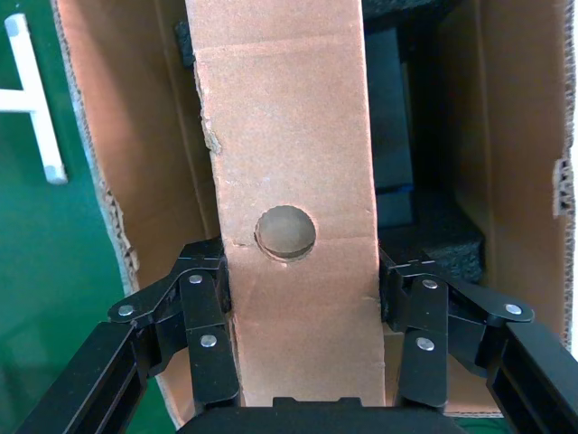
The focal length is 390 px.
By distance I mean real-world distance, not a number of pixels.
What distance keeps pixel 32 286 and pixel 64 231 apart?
0.306m

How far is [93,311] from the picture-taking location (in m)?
1.421

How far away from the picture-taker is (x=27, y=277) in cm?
141.9

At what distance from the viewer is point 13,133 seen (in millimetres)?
1243

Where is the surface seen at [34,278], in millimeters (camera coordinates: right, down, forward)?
(-963, 231, 1415)

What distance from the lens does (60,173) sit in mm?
1247

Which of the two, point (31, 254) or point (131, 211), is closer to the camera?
point (131, 211)

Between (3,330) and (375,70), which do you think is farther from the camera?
(3,330)

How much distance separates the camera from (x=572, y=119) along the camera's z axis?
8.74 inches

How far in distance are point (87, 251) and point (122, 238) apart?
4.031 ft

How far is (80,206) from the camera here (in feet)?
4.209

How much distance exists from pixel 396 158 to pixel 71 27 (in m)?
0.357

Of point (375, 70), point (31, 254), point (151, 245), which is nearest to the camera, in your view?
point (151, 245)

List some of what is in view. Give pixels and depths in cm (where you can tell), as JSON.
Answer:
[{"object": "small cardboard box", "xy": [291, 164]}, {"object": "large cardboard box", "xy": [141, 135], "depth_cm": 30.9}]

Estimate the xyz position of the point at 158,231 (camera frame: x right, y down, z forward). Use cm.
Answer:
(-10.6, 1.2, 31.0)

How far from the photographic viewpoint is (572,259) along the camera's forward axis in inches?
9.60

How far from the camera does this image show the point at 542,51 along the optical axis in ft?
0.783

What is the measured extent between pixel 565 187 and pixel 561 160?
0.62 inches
